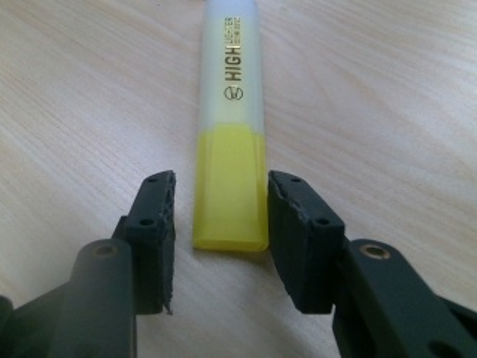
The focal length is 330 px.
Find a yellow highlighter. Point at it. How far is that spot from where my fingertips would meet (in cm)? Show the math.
Where the fingertips would meet: pixel (218, 197), depth ≈ 11.2 cm
Yellow highlighter: pixel (233, 126), depth ≈ 12.2 cm
Forward = object depth − fingertip depth = 12.2 − 11.2 = 1.0 cm
Right of the fingertips ≈ 0.6 cm
Down from the fingertips ≈ -2.6 cm
Total distance = √(forward² + right² + down²) = √(1.0² + 0.6² + (-2.6)²) = 2.8 cm
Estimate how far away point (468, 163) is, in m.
0.124
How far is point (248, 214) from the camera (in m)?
0.090
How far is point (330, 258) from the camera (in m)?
0.070
